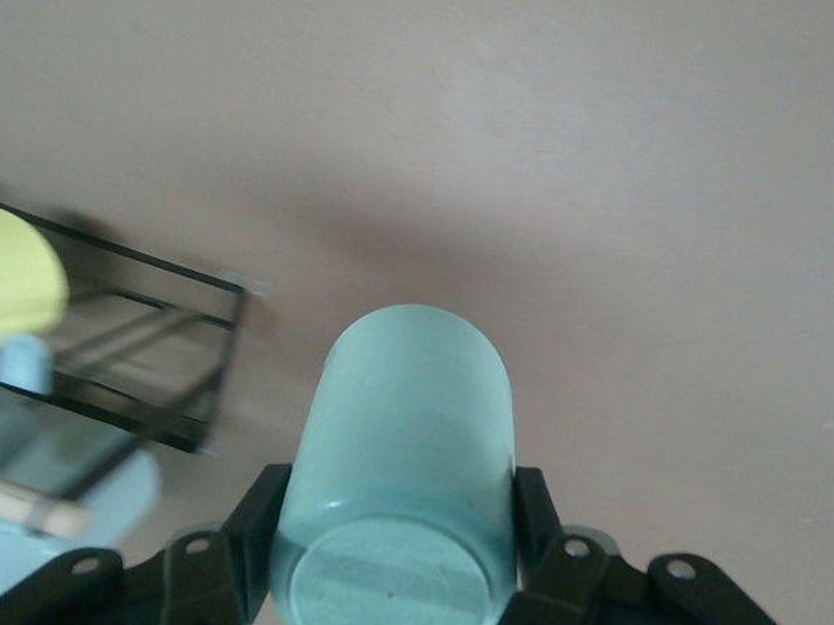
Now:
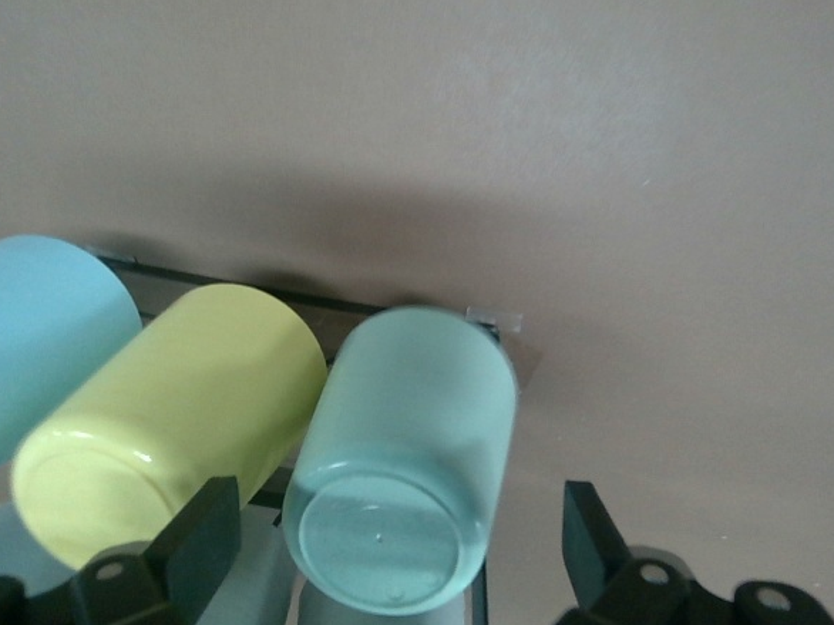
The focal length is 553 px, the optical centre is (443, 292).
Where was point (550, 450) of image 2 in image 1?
[284, 396]
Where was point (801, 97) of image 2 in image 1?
[484, 153]
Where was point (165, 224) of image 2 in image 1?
[2, 170]
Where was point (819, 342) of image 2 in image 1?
[493, 342]
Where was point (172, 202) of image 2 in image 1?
[9, 154]
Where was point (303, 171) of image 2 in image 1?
[113, 148]
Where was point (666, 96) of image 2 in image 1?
[385, 136]
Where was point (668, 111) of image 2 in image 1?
[385, 148]
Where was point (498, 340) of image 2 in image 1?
[249, 302]
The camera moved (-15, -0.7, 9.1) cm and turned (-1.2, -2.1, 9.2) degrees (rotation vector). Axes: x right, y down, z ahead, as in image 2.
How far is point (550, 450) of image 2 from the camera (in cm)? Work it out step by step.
Match in image 1: (284, 396)
Lens distortion: small
Without the rotation = (284, 396) rotated by (1.2, 2.1, -9.2) degrees = (324, 405)
Shift in x = 324 − 550 = -226 px
Pixels from centre = 324 − 443 = -119 px
Depth = (focal length × move right − pixels from centre × move ahead) ÷ shift = (553 × (-15) − (-119) × 9.1) ÷ (-226) = (-8295 − (-1082.9)) ÷ (-226) = -7212.1 ÷ (-226) = 31.9 cm
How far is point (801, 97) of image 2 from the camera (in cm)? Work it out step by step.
Match in image 1: (484, 153)
Lens distortion: small
Without the rotation = (484, 153) rotated by (1.2, 2.1, -9.2) degrees = (481, 134)
Shift in x = 481 − 801 = -320 px
Pixels from centre = 481 − 443 = 38 px
Depth = (focal length × move right − pixels from centre × move ahead) ÷ shift = (553 × (-15) − 38 × 9.1) ÷ (-320) = (-8295 − 345.8) ÷ (-320) = -8640.8 ÷ (-320) = 27.0 cm
